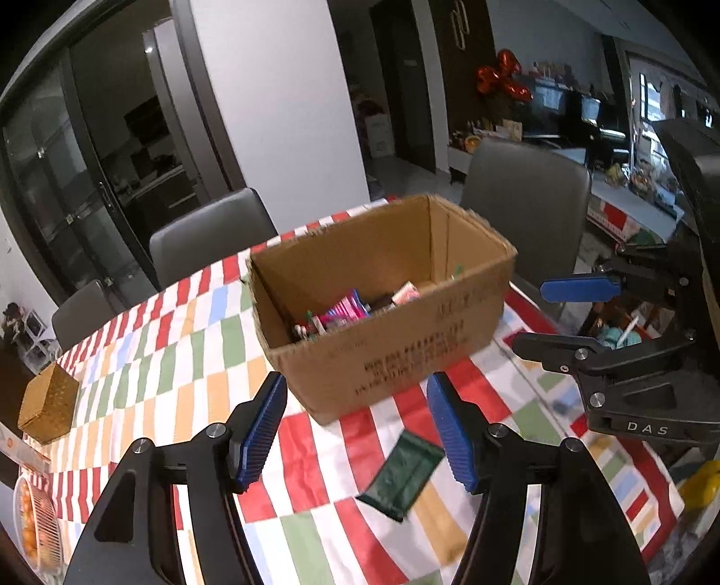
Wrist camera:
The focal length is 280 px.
[request] Which sits in front relative to the camera, pixel (146, 174) or pixel (319, 168)?
[reply] Looks like pixel (319, 168).
[request] Distance of pixel (374, 501) from the lens?
[reply] Close to 0.7 feet.
[request] how far away is pixel (146, 174) from pixel (319, 168)
[reply] Looks like 9.3 feet.
[request] please estimate depth for pixel (332, 132)
[reply] About 3.7 feet from the camera.
[request] is pixel (363, 183) behind pixel (546, 125) depth-wise
(Y/N)
[reply] N.
